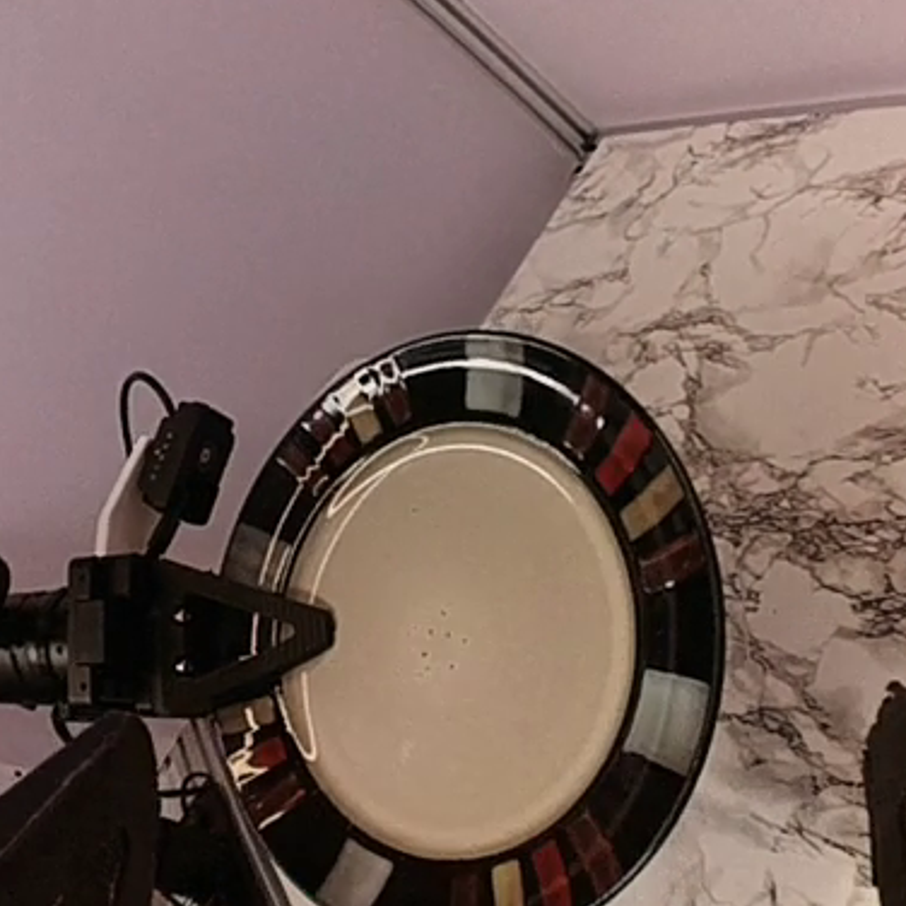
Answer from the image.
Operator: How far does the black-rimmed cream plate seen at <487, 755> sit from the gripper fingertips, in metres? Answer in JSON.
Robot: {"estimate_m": 0.183}
